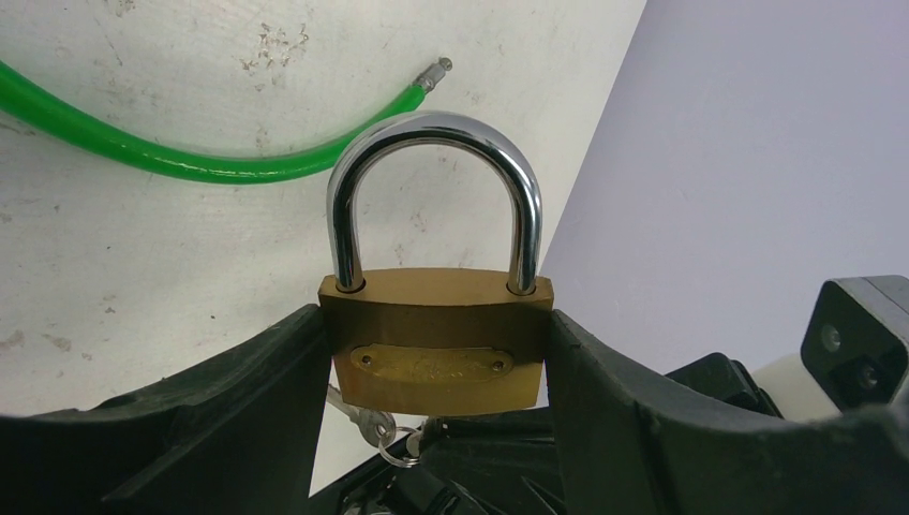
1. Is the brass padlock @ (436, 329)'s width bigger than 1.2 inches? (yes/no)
yes
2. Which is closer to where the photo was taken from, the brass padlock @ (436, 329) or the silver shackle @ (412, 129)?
the silver shackle
